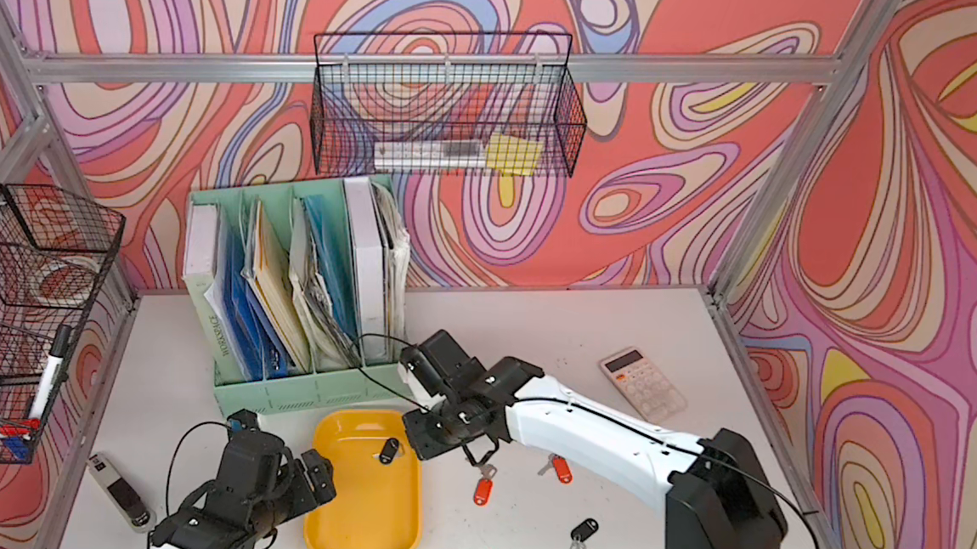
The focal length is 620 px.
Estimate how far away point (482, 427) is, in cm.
64.8
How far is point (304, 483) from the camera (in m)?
0.753
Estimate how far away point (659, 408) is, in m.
1.045
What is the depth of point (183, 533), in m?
0.594
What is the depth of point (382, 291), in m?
0.990
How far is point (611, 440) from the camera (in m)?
0.563
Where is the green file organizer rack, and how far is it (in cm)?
(297, 289), 92.6 cm
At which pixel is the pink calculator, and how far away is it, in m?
(635, 370), 1.088 m
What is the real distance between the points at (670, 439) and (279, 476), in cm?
44.9
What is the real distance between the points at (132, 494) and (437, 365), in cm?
50.4
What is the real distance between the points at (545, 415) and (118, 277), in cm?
93.6
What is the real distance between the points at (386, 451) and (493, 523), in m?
0.197
